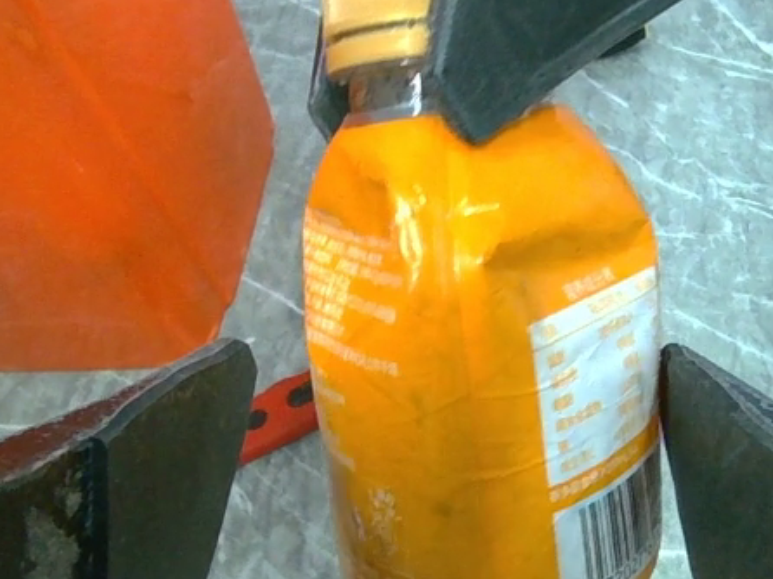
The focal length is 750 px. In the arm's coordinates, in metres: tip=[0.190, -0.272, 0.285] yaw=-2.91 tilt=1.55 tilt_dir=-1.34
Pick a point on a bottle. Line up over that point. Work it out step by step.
Bottle: pixel (482, 253)
Going straight down, the gripper lands at: (452, 356)
Offset right in the picture ≈ 0.011 m
Offset up in the picture ≈ -0.009 m, ignoring height (the point only appears above the landing spot because of the viewpoint)
Picture right, in the arm's axes = (cos(yaw), sin(yaw)) = (cos(-2.91), sin(-2.91)) = (-0.973, -0.230)
Picture up, in the arm's axes = (-sin(yaw), cos(yaw)) = (0.230, -0.973)
Move = offset right × picture right + offset up × picture up = 0.011 × (-0.973, -0.230) + (-0.009) × (0.230, -0.973) = (-0.013, 0.006) m
Target = tip + move = (0.190, -0.272) + (-0.013, 0.006) = (0.177, -0.266) m
Distance to move = √((-0.013)² + 0.006²) = 0.014 m
Lined up before the move (within 0.02 m)? 0.014 < 0.02, so yes
